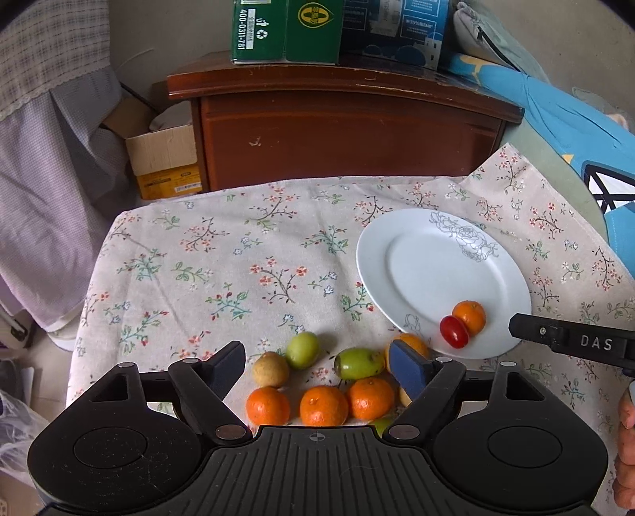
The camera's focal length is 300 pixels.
For this photo, is the cardboard box at x=162, y=158 or the tan round fruit at x=270, y=369 closer to the camera?
the tan round fruit
How far is the brown wooden cabinet at x=341, y=131 from me, looking through this camera (inches)?
13.2 inches
Say whether point x=257, y=194 is located less than 6 inches from the camera that shot this. Return a boolean.
false
Depth-wise, how much farther is point x=499, y=197 than the white plate at x=417, y=278 (inches)?
4.4 inches
Tell me the distance from the viewpoint to point x=353, y=101. Give it in inches.
12.0 inches
For this image, determine the depth of the red cherry tomato at x=453, y=331. Give it in inches.
8.6 inches
i need the depth for point x=307, y=400
Give it in inches.
7.1 inches
